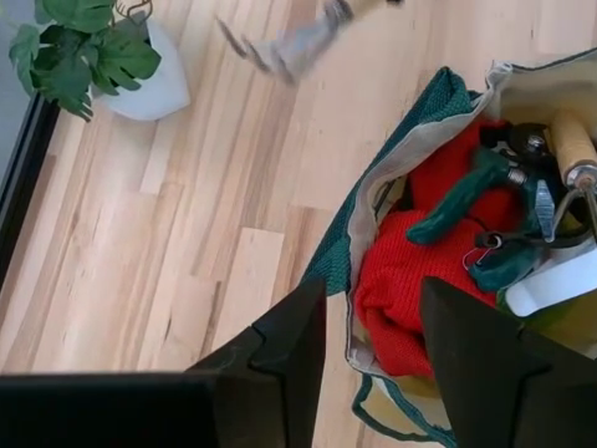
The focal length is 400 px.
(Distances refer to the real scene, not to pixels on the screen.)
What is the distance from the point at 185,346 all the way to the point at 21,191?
256mm

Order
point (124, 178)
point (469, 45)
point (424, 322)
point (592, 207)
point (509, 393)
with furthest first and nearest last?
point (124, 178)
point (469, 45)
point (592, 207)
point (424, 322)
point (509, 393)

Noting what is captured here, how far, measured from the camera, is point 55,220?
438 millimetres

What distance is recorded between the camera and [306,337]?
3.02 inches

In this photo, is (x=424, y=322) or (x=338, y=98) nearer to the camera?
(x=424, y=322)

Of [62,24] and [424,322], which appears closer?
[424,322]

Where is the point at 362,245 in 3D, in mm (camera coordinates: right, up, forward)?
(30, -10, 188)

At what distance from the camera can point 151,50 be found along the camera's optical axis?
0.32 metres

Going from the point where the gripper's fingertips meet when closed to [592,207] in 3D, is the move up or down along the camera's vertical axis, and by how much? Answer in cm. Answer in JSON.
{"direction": "up", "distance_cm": 2.7}

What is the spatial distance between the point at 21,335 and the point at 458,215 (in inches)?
17.23

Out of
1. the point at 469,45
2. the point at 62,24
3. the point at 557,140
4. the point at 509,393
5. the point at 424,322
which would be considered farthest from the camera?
the point at 469,45

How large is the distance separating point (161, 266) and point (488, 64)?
13.45 inches

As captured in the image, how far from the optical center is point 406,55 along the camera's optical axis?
1.163 feet

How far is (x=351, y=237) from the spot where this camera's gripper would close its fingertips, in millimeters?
80

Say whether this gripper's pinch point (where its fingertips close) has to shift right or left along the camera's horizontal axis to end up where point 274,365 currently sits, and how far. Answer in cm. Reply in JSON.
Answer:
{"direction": "left", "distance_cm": 2.5}

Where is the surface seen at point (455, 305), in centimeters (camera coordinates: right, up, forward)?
(3.3, -1.7, 8.0)

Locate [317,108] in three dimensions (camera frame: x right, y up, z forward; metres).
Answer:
(0.018, 0.105, 0.370)

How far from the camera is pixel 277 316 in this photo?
8.1 cm

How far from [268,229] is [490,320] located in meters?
0.29

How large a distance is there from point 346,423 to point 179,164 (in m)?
0.28

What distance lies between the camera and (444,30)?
1.142 feet

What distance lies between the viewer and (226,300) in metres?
0.36

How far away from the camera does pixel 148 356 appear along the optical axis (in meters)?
0.37

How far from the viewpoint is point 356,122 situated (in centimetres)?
35.5

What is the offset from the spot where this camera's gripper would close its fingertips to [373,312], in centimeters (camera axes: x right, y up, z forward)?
(1.0, -1.7, 5.8)

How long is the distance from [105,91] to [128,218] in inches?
5.14

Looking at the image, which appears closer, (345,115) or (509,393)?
(509,393)
